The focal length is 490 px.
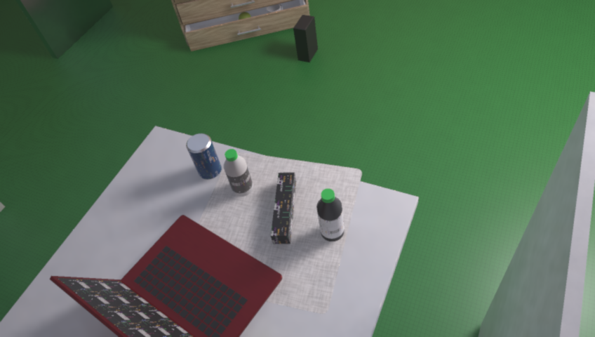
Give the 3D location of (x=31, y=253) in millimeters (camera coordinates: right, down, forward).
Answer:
(-1114, 358, 2043)

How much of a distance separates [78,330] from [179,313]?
0.783 feet

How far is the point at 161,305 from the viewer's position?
1.106 m

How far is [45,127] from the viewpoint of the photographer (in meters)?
2.523

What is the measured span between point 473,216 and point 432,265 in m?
0.272

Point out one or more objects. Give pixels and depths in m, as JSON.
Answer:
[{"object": "box", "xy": [283, 208], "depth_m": 1.196}, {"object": "can", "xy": [203, 156], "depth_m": 1.255}, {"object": "bottle", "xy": [330, 216], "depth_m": 1.082}]

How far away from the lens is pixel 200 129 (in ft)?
7.795

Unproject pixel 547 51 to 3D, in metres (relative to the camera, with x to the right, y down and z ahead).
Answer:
(1.242, -0.580, 2.416)

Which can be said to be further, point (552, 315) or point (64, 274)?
point (64, 274)

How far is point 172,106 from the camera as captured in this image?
2504mm

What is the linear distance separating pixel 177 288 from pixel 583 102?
1.970 meters

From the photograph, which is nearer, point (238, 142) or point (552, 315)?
point (552, 315)

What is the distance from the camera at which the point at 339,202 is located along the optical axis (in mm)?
1090

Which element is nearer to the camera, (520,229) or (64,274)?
(64,274)

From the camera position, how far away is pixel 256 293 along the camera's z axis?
1097 mm

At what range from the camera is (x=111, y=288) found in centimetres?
107.9

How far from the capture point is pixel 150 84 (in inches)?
103.73

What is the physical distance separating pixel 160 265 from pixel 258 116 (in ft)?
4.313
